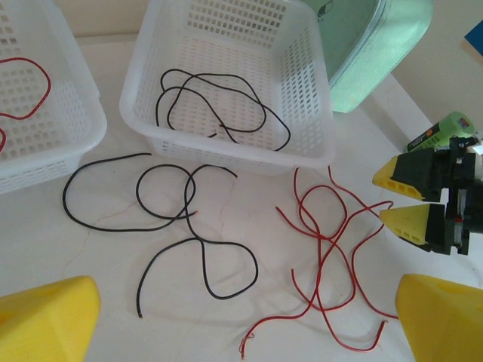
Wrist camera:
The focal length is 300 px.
To aim the arm at the mint-green case @ x=367, y=34, jog it 6 inches right and 3 inches up.
